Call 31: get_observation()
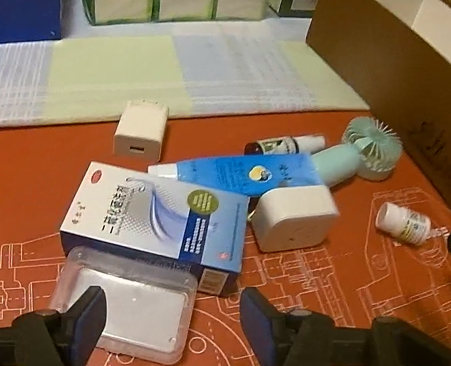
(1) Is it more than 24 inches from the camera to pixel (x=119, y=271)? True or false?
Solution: false
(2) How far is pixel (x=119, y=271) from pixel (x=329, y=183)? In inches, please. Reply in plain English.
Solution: Around 7.6 inches, point to point.
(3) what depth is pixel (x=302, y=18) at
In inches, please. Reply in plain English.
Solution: Approximately 22.9 inches.
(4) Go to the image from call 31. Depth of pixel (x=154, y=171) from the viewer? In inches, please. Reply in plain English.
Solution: Pixel (x=154, y=171) sits about 11.8 inches away.
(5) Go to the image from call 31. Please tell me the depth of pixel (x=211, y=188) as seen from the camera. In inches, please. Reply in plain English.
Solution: Maybe 11.1 inches.
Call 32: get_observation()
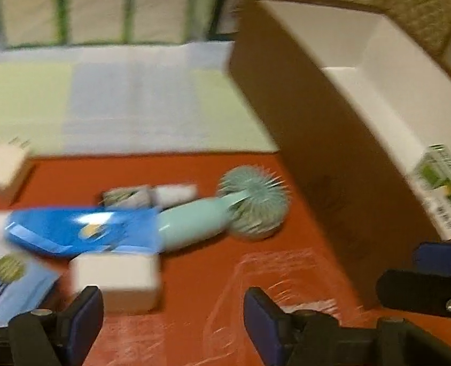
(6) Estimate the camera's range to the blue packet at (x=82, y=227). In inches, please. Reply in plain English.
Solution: Looks like 11.4 inches.
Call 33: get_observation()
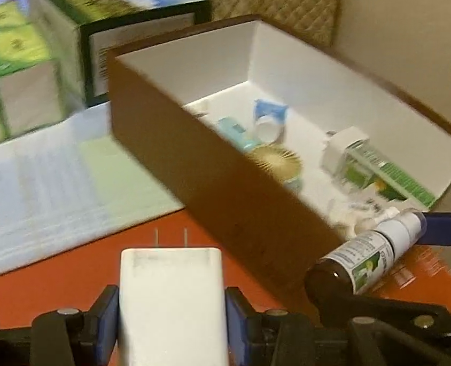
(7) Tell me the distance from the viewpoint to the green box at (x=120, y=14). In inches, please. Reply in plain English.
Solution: Estimated at 17.7 inches.
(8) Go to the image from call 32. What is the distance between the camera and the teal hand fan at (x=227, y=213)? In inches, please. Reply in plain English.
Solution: About 13.1 inches.
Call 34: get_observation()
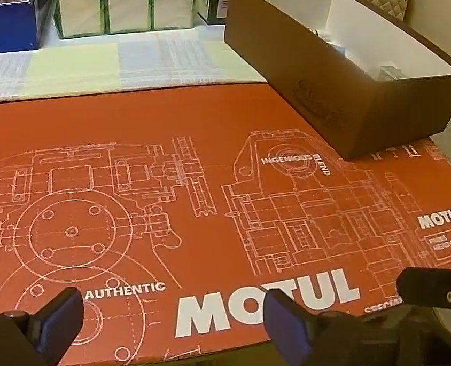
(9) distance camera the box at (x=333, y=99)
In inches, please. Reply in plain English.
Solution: Looks like 18.8 inches.
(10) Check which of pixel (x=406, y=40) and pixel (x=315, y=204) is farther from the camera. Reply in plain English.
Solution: My answer is pixel (x=406, y=40).
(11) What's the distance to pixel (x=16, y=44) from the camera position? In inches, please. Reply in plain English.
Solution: Around 22.5 inches.
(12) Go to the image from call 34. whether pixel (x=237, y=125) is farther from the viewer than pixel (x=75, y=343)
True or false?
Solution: true
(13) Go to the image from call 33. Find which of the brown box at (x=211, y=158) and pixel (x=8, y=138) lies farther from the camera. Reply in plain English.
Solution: It would be pixel (x=8, y=138).
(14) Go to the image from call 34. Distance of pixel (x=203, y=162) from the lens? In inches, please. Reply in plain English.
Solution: I'd estimate 17.7 inches.
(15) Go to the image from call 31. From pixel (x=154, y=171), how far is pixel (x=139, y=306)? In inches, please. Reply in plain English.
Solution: Somewhere around 4.1 inches.
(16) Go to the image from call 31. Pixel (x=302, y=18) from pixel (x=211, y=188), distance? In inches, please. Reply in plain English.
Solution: Looks like 16.5 inches.
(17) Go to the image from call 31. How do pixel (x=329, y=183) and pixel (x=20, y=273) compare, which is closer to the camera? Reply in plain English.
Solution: Pixel (x=20, y=273) is the nearer one.
